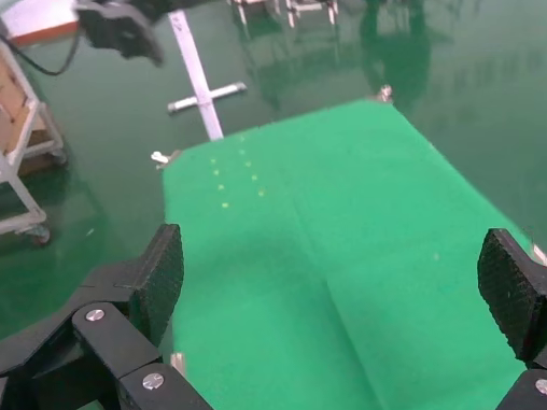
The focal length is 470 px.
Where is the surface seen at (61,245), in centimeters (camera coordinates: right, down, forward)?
(-85.4, 16.7, 195.6)

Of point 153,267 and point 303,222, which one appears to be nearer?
point 153,267

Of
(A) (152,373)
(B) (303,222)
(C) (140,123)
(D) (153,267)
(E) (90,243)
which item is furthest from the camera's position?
(C) (140,123)

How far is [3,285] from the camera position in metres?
1.86

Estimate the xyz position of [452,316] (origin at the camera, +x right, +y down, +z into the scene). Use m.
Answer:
(0.262, 0.164, 0.667)

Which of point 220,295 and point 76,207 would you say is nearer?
point 220,295

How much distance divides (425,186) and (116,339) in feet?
2.81

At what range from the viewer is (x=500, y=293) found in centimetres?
13.0

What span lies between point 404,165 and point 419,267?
0.899ft

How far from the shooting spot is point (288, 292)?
2.584 feet

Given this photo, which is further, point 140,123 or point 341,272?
point 140,123

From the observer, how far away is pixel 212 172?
44.17 inches

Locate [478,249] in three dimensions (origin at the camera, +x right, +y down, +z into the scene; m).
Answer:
(0.334, 0.072, 0.742)

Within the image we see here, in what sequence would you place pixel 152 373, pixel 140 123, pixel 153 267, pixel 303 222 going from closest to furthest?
pixel 152 373
pixel 153 267
pixel 303 222
pixel 140 123

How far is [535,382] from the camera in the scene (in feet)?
0.26

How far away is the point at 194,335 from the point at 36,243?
4.908 feet

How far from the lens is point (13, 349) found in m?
0.09

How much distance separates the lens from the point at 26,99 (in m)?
2.20

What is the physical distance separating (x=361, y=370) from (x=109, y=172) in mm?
1935

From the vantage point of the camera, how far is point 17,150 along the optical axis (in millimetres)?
1868

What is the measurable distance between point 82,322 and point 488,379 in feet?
2.01

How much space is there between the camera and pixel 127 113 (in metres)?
2.75

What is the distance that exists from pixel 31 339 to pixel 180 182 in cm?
105.3
